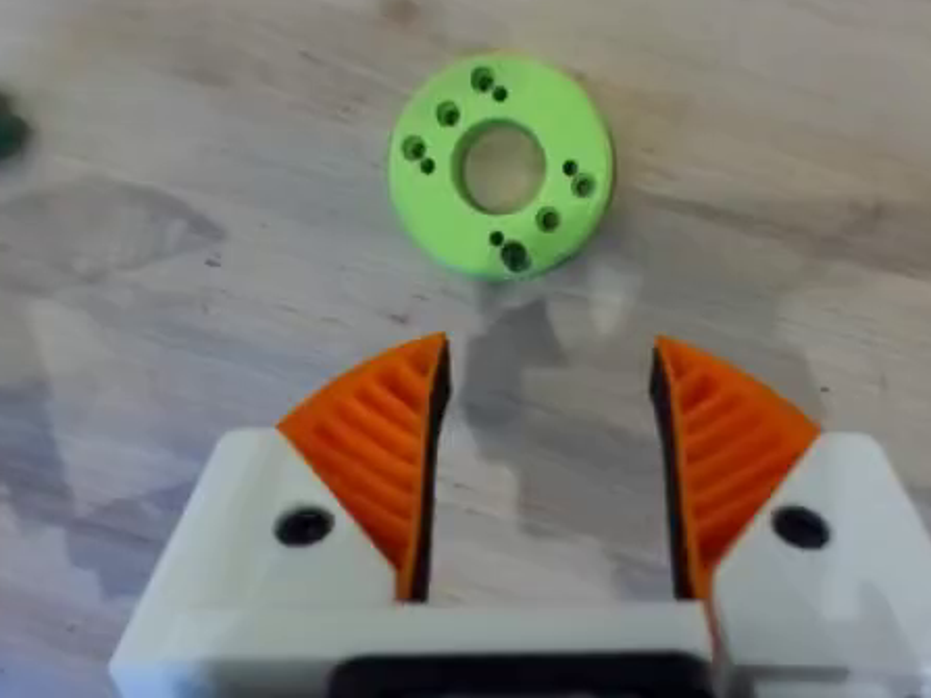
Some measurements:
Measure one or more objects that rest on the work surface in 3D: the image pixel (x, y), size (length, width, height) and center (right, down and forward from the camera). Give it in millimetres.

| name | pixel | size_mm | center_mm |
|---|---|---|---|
| green round disc | [430, 140] | [87, 86, 22] | [15, -73, 308] |

